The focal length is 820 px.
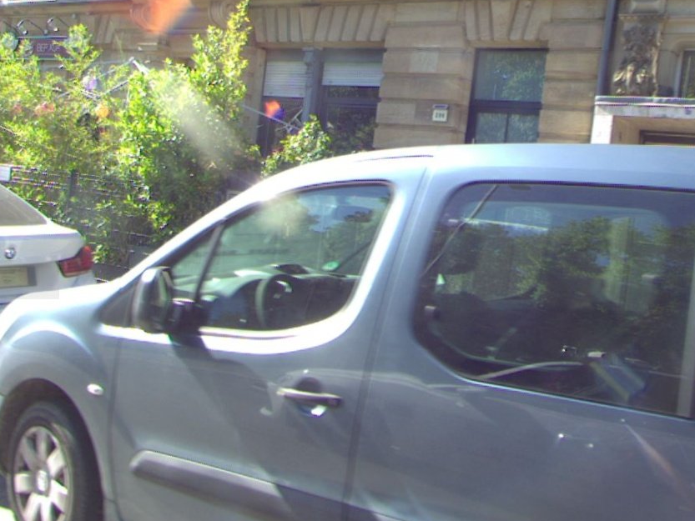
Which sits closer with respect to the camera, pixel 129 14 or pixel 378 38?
pixel 378 38

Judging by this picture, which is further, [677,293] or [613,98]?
[613,98]

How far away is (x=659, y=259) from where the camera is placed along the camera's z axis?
210 centimetres

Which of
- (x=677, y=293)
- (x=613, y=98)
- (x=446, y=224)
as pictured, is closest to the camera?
(x=677, y=293)

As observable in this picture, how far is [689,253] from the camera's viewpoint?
2.05 meters

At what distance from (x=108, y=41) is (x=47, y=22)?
1.94 m

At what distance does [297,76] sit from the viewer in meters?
13.0

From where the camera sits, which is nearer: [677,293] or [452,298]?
[677,293]

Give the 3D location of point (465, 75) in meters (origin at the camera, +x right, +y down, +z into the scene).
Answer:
(1.61, -2.43, 11.03)

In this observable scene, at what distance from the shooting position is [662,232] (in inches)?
81.5

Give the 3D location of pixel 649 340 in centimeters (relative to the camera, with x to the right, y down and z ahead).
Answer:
(76, 19, 206)

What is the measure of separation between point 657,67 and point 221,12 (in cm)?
667

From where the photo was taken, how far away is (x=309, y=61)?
41.1 feet

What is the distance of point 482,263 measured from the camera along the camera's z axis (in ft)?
7.59

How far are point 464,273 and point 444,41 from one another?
9.29 metres

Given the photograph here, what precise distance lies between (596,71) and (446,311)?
8.27 m

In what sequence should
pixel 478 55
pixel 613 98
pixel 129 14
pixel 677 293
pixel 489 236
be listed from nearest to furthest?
pixel 677 293 < pixel 489 236 < pixel 613 98 < pixel 478 55 < pixel 129 14

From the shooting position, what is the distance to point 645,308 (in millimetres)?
2005

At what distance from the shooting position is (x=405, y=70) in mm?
11419

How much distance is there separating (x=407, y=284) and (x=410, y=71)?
9.37m

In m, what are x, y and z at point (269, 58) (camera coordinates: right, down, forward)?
(-1.25, -3.15, 13.23)

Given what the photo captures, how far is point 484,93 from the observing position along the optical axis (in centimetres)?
1130

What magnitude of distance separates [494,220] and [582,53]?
837 cm
